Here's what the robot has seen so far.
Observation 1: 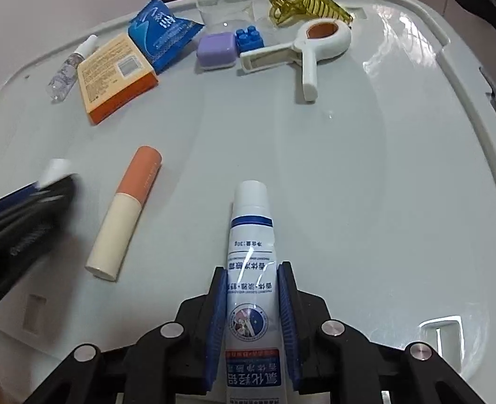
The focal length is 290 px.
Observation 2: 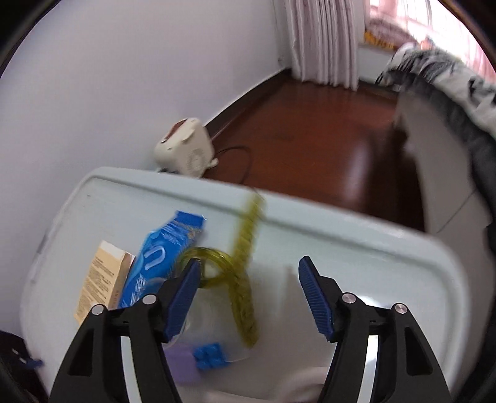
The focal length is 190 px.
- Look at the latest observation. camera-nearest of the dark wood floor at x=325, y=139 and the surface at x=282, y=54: the dark wood floor at x=325, y=139
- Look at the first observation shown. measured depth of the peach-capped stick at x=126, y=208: 146 millimeters
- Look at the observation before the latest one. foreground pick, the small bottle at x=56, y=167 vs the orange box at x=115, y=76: the small bottle
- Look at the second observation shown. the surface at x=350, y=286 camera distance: 128 millimeters
